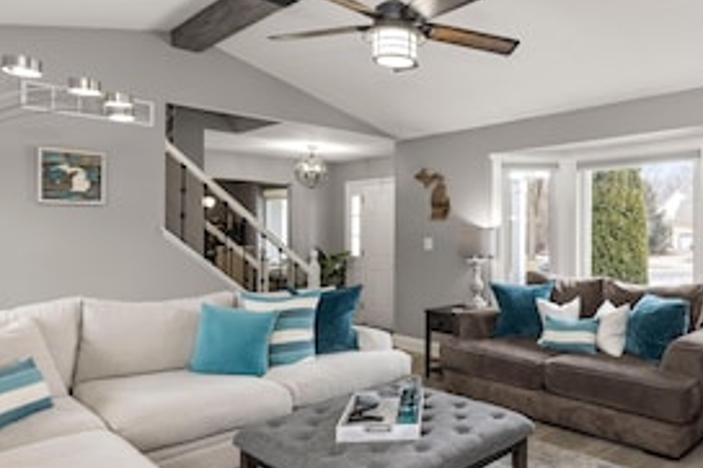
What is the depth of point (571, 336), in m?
4.062
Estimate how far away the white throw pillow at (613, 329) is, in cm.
389.4
